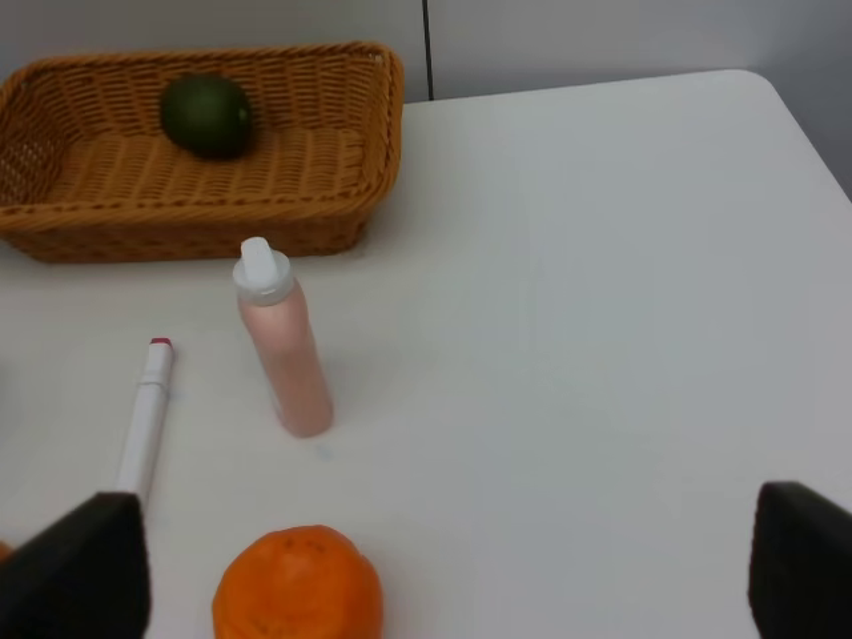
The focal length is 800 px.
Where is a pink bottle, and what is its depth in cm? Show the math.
Pixel: (286, 346)
Opposite edges: (255, 346), (311, 327)
Apparent size = sqrt((311 - 255)^2 + (346 - 327)^2) = 59 px
True size ≈ 2.8 cm
Depth = focal length * true size / apparent size = 800 * 2.8 / 59 = 38.0 cm
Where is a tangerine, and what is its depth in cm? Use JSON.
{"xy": [300, 586], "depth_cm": 33.8}
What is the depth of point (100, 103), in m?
0.644
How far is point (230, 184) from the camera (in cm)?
61.3
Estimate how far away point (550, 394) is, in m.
0.460
